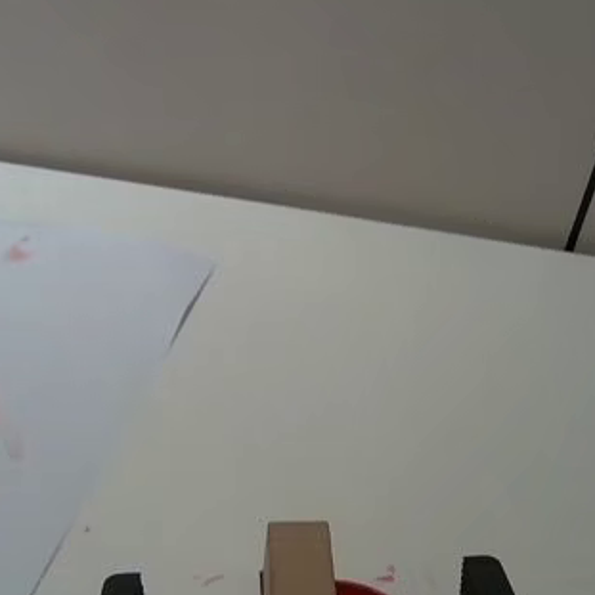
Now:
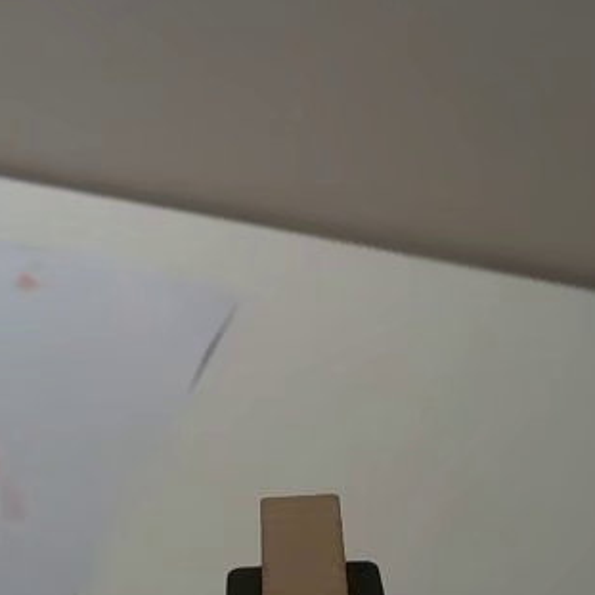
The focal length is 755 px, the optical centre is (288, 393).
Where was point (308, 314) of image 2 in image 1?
[277, 276]
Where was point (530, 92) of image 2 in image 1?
[473, 67]
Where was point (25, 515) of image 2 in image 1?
[25, 457]
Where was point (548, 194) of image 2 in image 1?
[494, 160]
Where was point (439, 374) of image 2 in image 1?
[396, 325]
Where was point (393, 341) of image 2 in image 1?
[354, 297]
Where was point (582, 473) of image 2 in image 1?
[525, 407]
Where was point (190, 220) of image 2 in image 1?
[166, 196]
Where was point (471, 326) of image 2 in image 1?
[426, 282]
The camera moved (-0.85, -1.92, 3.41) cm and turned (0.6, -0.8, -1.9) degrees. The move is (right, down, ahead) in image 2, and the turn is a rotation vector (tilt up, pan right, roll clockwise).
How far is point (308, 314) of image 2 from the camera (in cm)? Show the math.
Same point in image 1: (277, 276)
Lens distortion: small
Corrected for the turn = (277, 276) rotated by (-0.6, 0.8, 1.9) degrees = (291, 284)
Parallax in y = 284 - 314 = -30 px
Pixels from centre = 284 - 393 = -109 px
Depth = (focal length · move down - pixels from centre · move ahead) / parallax = (755 · (-1.92) - (-109) · 3.41) / (-30) = (-1449.6 - (-371.69)) / (-30) = -1077.91 / (-30) = 35.9 cm
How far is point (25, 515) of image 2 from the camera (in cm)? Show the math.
Same point in image 1: (25, 457)
Lens distortion: small
Corrected for the turn = (25, 457) rotated by (-0.6, 0.8, 1.9) degrees = (34, 456)
Parallax in y = 456 - 515 = -59 px
Pixels from centre = 456 - 393 = 63 px
Depth = (focal length · move down - pixels from centre · move ahead) / parallax = (755 · (-1.92) - 63 · 3.41) / (-59) = (-1449.6 - 214.83) / (-59) = -1664.43 / (-59) = 28.2 cm
